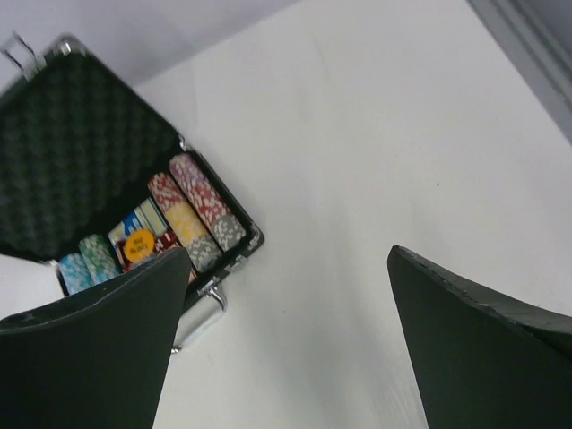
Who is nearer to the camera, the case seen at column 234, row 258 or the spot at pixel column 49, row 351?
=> The spot at pixel column 49, row 351.
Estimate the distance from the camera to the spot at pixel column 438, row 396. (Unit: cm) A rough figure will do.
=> 10cm.
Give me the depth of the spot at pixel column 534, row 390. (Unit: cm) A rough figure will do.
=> 6cm.
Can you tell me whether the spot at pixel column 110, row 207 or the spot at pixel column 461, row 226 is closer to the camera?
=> The spot at pixel column 461, row 226.
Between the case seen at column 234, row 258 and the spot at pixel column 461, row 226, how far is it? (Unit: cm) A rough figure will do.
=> 28cm.
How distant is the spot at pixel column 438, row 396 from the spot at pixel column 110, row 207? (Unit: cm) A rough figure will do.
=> 55cm.
